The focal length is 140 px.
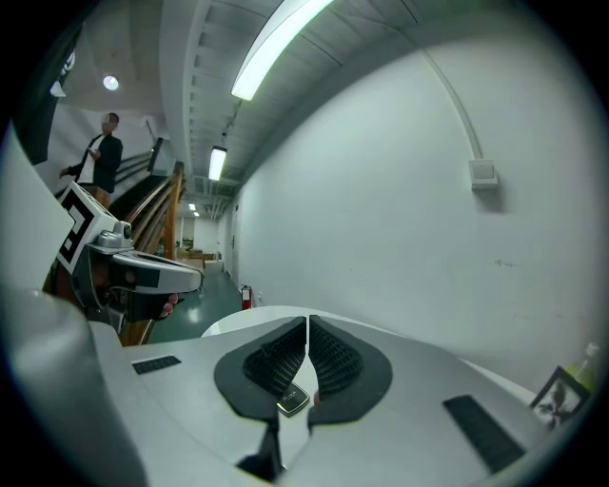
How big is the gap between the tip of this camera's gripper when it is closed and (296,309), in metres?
0.653

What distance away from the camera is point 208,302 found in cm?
210.4

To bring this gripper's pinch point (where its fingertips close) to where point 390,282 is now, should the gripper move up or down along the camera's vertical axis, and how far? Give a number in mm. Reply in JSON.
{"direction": "down", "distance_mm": 100}

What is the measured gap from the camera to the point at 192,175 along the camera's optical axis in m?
2.537

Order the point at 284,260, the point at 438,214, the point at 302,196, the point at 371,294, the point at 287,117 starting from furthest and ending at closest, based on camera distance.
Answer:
the point at 287,117, the point at 284,260, the point at 302,196, the point at 371,294, the point at 438,214

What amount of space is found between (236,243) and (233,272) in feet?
2.572

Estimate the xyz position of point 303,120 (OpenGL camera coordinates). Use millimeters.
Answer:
(-59, 1233, -1156)

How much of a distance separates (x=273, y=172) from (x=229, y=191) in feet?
9.616

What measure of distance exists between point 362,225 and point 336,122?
0.780 meters

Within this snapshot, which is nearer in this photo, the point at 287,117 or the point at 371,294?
the point at 371,294

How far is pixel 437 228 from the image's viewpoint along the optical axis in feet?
1.358

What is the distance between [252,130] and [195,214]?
147.00 inches

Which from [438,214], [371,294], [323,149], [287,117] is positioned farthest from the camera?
[287,117]

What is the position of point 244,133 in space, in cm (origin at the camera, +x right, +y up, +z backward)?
(-98.5, 170.5, -176.1)

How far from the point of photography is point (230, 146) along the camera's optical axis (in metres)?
2.008

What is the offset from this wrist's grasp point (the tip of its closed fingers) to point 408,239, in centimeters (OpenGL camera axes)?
(39.3, 7.9, -39.1)

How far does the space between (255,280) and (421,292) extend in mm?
1837

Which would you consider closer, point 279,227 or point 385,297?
point 385,297

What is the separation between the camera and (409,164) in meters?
0.483

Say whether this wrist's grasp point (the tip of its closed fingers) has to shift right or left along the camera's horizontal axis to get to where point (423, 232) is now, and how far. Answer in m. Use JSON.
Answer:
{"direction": "right", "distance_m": 0.431}

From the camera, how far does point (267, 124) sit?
1622 millimetres

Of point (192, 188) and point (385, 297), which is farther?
point (192, 188)

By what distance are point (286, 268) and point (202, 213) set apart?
4602 millimetres

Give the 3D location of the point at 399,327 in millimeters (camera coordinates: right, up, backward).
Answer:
(366, -333, -486)

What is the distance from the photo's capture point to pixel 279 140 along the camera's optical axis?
156.8 centimetres

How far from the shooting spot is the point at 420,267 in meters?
0.456

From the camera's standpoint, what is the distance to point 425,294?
42.8cm
